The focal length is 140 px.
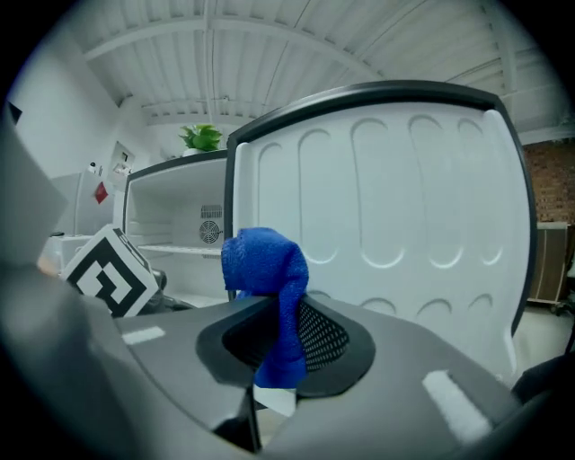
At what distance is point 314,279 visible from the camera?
0.455 feet

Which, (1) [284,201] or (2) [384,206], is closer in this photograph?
(2) [384,206]

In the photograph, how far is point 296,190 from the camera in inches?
5.87

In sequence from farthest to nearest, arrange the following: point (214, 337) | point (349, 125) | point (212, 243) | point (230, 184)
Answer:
point (212, 243)
point (230, 184)
point (349, 125)
point (214, 337)

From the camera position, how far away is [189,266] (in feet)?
1.476

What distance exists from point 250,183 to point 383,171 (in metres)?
0.155

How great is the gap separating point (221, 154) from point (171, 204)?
1.240 ft

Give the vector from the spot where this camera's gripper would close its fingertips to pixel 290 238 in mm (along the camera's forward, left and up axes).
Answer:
(46, -7, 40)

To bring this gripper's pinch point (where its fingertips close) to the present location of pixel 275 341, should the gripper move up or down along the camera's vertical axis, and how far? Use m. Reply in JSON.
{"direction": "down", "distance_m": 0.041}

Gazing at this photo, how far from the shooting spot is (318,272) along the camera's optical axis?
137mm

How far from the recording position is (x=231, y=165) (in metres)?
0.181

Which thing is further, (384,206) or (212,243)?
(212,243)

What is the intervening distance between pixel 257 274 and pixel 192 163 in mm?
298

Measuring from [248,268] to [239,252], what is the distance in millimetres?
13

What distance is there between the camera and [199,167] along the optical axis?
0.253 meters

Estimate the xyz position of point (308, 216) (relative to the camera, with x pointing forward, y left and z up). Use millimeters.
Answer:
(143, -19, 11)

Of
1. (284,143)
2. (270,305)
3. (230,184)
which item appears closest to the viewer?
(270,305)

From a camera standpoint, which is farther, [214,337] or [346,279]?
[346,279]

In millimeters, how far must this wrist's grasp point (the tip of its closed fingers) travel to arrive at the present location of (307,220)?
75

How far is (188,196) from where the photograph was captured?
1.446 ft

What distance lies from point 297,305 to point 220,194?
46.9cm

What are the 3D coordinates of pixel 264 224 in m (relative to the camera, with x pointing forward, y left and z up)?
(0.170, 0.032, 0.004)

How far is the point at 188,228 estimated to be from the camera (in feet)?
1.476

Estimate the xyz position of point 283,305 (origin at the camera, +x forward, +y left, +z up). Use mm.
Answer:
(96, 5, -61)

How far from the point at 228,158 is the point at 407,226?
240 mm

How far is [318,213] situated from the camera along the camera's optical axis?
0.452ft

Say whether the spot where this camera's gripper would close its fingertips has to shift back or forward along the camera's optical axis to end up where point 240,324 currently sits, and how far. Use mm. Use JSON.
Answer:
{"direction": "back", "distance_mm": 47}
